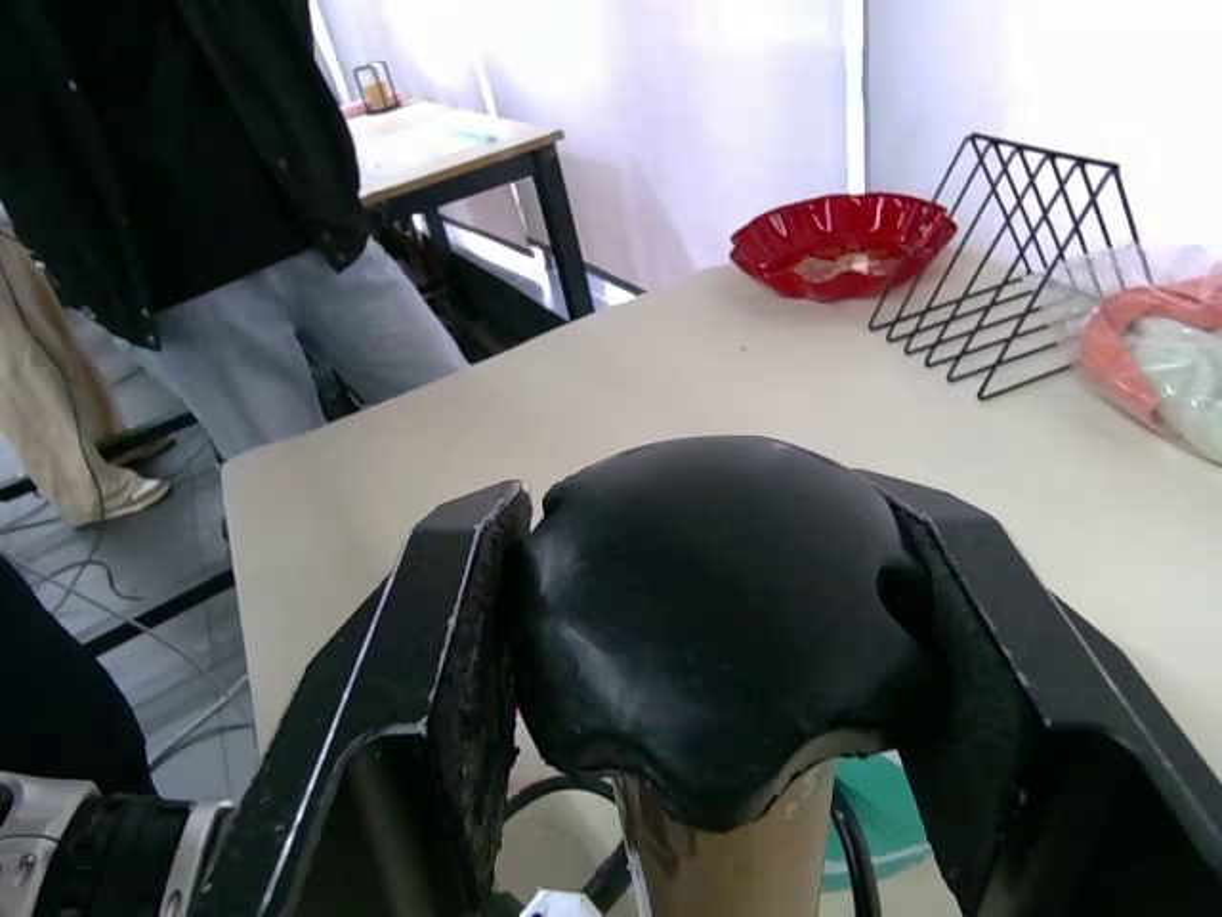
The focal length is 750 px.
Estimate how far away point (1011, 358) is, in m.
0.60
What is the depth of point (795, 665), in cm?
6.2
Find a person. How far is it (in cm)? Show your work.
Position in the image: (210, 190)
Edge pixels: (46, 266), (350, 132)
Size in pixels = √((350 - 46)² + (266 - 132)²) = 332 px
Actual size ≈ 39.9 cm
Distance = focal length × actual size / size in pixels = 750 × 39.9 / 332 = 90.1 cm
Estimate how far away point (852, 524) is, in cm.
7.3
